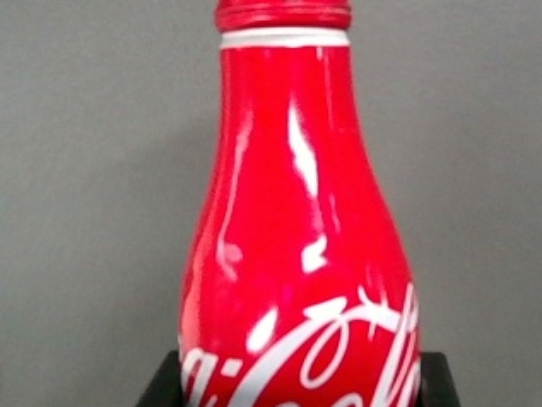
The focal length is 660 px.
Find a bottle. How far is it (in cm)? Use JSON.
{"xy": [300, 312], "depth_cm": 12.1}
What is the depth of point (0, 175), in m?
0.26
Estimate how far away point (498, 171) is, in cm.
28.7
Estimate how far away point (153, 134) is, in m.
0.27
